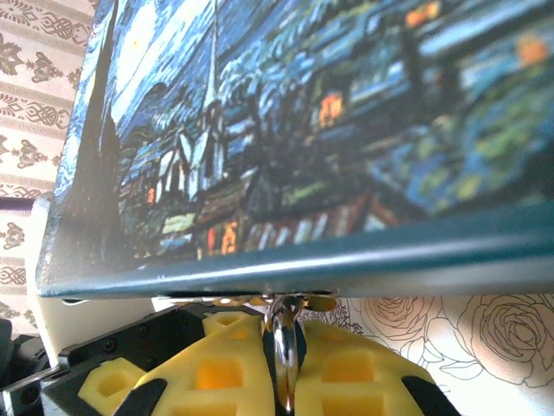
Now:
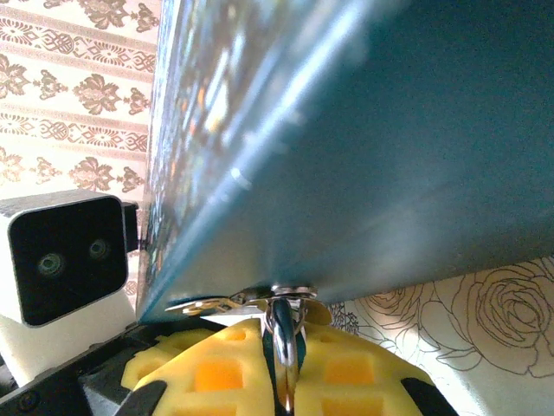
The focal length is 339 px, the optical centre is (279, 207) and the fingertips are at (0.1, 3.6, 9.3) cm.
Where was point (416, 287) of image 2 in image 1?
[424, 303]
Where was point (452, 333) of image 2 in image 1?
[456, 346]
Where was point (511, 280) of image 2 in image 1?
[513, 305]
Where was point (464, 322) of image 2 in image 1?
[468, 338]
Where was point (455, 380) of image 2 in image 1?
[457, 386]
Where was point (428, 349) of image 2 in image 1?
[433, 360]
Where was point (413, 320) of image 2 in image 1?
[419, 333]
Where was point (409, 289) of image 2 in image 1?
[418, 304]
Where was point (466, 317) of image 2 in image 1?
[470, 333]
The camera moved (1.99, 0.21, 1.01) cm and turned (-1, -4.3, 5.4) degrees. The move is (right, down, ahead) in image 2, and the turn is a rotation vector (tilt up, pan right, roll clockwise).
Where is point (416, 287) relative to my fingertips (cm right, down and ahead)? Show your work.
In image 1: (424, 303)
Lens distortion: small
Without the rotation = (424, 303) rotated by (1, 4.3, -5.4) degrees = (463, 284)
Disparity in x = 463 - 416 = 47 px
Pixels from centre = 463 - 279 = 184 px
Depth = (focal length * move right - pixels from centre * move ahead) / disparity = (339 * 1.99 - 184 * 1.01) / 47 = (674.61 - 185.84) / 47 = 488.77 / 47 = 10.4 cm
Right of the camera = (x - centre x) * depth / focal length = (416 - 279) * 10.4 / 339 = 4.2 cm
Down from the camera = (y - centre y) * depth / focal length = (287 - 207) * 10.4 / 339 = 2.5 cm
Offset = (right, down, depth) - fingertips = (4.2, 2.5, 10.4) - (0.1, 3.6, 9.3) = (4.1, -1.1, 1.1) cm
Would closing now pinch that exact spot? maybe
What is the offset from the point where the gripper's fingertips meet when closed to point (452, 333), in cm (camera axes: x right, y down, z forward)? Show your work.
In image 1: (456, 346)
Lens distortion: small
Without the rotation = (456, 346) rotated by (1, 4.3, -5.4) degrees = (501, 326)
Disparity in x = 501 - 452 = 49 px
Pixels from centre = 501 - 279 = 222 px
Depth = (focal length * move right - pixels from centre * move ahead) / disparity = (339 * 1.99 - 222 * 1.01) / 49 = (674.61 - 224.22) / 49 = 450.39 / 49 = 9.2 cm
Right of the camera = (x - centre x) * depth / focal length = (452 - 279) * 9.2 / 339 = 4.7 cm
Down from the camera = (y - centre y) * depth / focal length = (333 - 207) * 9.2 / 339 = 3.4 cm
Offset = (right, down, depth) - fingertips = (4.7, 3.4, 9.2) - (0.1, 3.6, 9.3) = (4.6, -0.2, -0.1) cm
Would closing now pinch that exact spot? maybe
